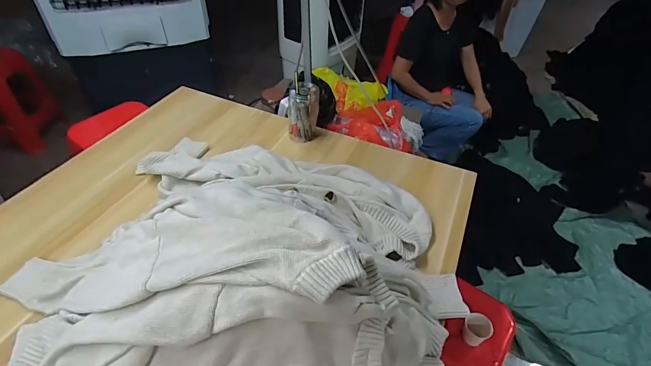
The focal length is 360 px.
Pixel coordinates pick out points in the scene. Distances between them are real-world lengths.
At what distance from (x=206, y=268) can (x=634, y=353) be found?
1672 mm

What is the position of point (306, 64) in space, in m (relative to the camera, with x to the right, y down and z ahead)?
(-0.054, -0.331, 1.016)

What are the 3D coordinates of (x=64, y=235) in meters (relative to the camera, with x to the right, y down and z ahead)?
(-0.590, 0.119, 0.823)

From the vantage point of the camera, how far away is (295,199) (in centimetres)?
63.8

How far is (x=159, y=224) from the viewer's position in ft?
1.795

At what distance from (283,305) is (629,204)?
2152 millimetres

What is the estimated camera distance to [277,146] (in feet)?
3.521

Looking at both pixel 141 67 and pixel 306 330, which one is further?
pixel 141 67

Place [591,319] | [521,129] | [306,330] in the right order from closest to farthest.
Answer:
[306,330]
[591,319]
[521,129]

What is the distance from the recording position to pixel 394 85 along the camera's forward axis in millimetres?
1910

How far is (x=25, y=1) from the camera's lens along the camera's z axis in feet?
7.016

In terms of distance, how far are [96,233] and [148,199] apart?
13.6 cm

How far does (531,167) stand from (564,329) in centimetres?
93.8

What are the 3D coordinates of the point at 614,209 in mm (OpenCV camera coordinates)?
(1534, 142, 1935)

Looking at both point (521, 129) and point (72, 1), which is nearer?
point (72, 1)

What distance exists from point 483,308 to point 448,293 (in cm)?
27.2

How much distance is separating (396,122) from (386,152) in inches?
10.05

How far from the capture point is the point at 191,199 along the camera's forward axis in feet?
1.916

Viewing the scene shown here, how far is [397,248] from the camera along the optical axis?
0.760 metres

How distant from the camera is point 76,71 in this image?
1.860 m

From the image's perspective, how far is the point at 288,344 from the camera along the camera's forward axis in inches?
18.36

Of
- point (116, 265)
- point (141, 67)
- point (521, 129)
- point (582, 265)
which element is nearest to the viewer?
point (116, 265)

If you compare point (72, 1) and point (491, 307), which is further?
point (72, 1)
